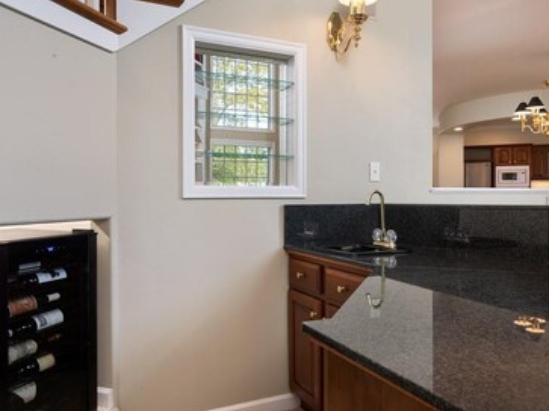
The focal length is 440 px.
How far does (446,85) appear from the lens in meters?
6.73

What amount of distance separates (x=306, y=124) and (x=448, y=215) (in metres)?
0.94

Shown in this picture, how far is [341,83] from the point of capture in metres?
2.59

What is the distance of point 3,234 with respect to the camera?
1.85 metres

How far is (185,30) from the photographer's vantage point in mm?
2192

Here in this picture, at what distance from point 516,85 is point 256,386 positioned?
21.3ft

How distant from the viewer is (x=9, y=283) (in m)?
1.70

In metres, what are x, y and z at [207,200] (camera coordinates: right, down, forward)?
(-0.35, -0.03, 2.29)

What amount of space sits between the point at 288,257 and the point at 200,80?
109 centimetres

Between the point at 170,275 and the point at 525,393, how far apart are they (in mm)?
1801

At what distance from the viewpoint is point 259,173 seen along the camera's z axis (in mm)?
2551

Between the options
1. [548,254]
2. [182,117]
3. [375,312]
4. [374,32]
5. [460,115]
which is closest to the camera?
[375,312]

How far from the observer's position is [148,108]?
214cm

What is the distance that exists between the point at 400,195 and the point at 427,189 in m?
0.20

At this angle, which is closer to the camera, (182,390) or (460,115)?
(182,390)

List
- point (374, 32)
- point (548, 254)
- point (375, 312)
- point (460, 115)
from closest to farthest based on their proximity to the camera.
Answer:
point (375, 312)
point (548, 254)
point (374, 32)
point (460, 115)

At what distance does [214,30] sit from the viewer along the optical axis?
2267 mm

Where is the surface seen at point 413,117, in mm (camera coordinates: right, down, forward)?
(887, -564, 2765)

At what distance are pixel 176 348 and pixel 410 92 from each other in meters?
2.06

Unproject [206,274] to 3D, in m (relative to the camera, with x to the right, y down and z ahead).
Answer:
(-0.36, 0.36, 2.29)

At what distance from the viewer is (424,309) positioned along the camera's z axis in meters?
1.15

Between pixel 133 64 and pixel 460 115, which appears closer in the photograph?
pixel 133 64
